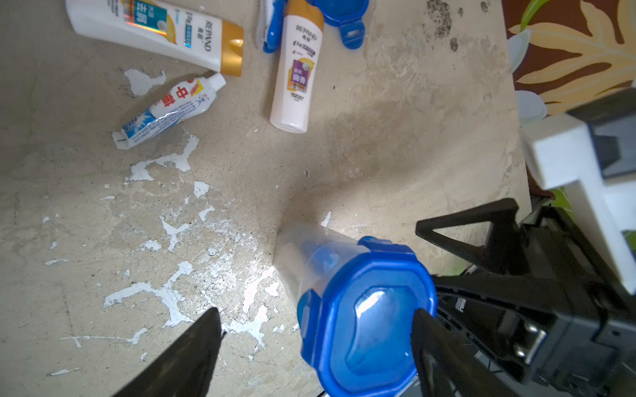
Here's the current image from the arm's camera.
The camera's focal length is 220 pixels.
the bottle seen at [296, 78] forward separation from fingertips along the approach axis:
18.3 cm
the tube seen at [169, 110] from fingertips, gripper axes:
left 12.4 cm, up 6.3 cm, forward 13.7 cm
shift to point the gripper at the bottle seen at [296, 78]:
left 1.9 cm, up 8.6 cm
